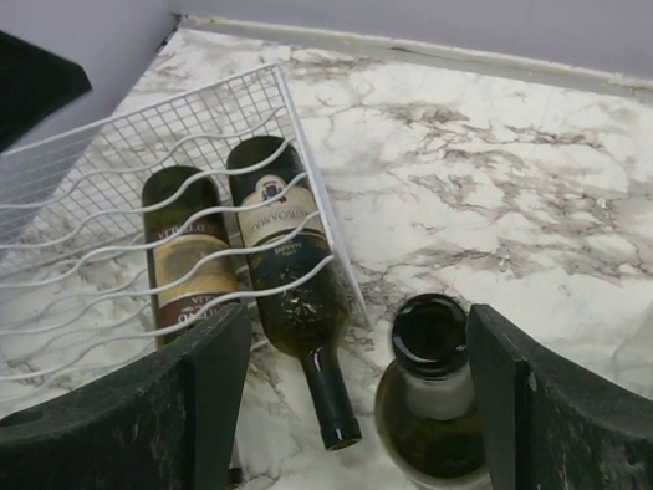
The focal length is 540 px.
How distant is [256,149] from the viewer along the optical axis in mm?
513

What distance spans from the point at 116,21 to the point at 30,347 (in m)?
0.44

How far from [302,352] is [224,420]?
0.31 m

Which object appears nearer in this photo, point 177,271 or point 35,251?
point 177,271

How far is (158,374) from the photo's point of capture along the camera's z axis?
9.7cm

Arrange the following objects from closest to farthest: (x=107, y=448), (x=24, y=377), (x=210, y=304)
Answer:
(x=107, y=448)
(x=210, y=304)
(x=24, y=377)

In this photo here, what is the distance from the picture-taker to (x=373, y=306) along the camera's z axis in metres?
0.50

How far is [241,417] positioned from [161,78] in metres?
0.47

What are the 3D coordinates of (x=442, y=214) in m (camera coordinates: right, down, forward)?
(0.117, -0.030, 0.533)

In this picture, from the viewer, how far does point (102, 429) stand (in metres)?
0.07

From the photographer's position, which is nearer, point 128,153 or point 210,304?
point 210,304

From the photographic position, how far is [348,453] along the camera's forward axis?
1.442ft

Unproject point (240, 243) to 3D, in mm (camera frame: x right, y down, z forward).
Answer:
(-80, -2, 526)

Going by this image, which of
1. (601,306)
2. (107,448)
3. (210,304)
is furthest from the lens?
(601,306)

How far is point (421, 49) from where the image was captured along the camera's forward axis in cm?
65.9

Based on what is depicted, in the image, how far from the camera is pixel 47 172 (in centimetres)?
70.3

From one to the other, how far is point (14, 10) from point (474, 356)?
0.67 meters

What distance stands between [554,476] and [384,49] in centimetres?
66.4

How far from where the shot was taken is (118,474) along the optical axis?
0.08 m

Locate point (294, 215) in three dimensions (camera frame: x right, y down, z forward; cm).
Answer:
(-2.6, -2.5, 47.1)

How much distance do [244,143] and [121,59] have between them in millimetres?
352

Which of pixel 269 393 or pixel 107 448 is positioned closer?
pixel 107 448

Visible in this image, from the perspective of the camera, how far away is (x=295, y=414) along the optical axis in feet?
1.53
